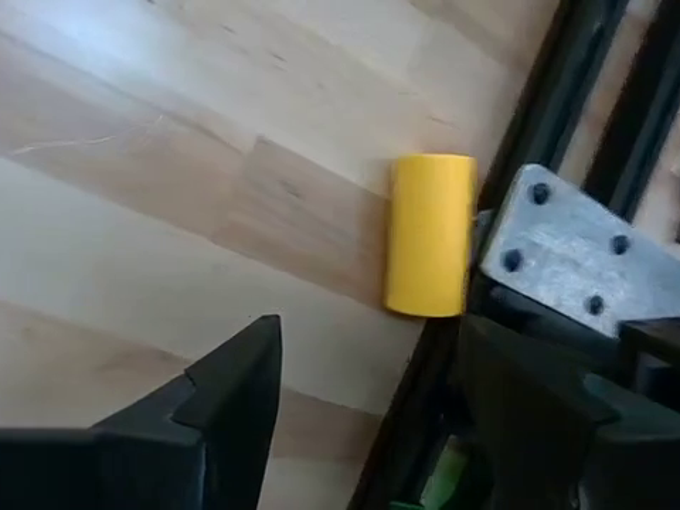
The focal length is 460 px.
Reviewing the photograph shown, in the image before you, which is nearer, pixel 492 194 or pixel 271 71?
pixel 271 71

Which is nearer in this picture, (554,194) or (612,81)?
(554,194)

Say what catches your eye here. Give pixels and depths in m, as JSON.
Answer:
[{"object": "yellow block", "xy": [434, 233], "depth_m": 0.174}]

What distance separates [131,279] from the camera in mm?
158

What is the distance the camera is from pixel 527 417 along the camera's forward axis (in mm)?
76

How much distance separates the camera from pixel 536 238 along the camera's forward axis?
19.1cm

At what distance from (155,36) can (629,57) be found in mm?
219

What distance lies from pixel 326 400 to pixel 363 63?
138 millimetres

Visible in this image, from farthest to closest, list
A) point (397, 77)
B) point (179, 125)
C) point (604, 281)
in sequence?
point (604, 281) > point (397, 77) > point (179, 125)

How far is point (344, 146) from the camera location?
181 mm

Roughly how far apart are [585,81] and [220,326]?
18.1cm

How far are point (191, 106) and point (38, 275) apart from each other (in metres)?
0.076

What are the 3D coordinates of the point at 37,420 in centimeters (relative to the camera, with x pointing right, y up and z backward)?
(-10.4, -5.7, -15.2)

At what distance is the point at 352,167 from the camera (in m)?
0.184

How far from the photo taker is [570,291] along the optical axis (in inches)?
7.92

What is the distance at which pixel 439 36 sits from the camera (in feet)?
0.628

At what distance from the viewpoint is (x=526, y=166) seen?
18.7 centimetres

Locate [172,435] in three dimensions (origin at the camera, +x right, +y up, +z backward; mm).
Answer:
(-21, -22, -56)
